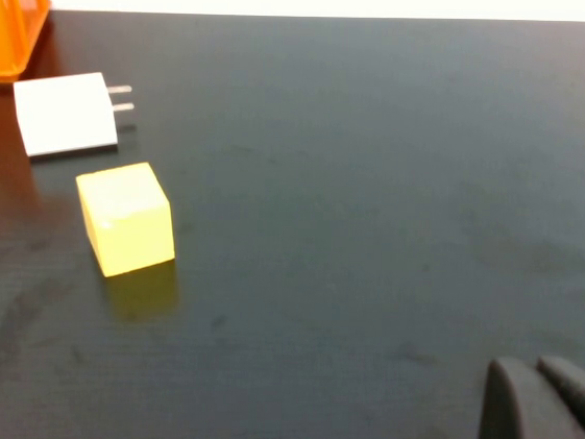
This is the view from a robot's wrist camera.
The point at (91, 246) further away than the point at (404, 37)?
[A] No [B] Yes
[A]
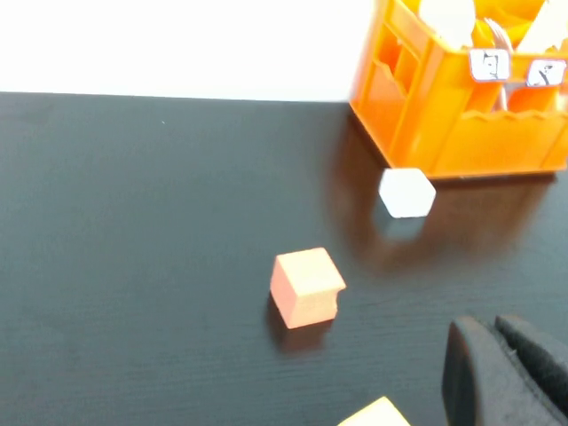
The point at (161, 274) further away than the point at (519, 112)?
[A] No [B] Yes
[A]
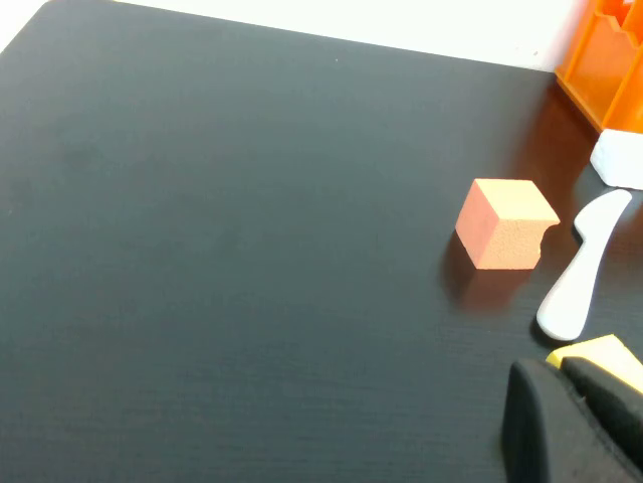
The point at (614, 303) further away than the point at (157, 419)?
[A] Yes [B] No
[A]
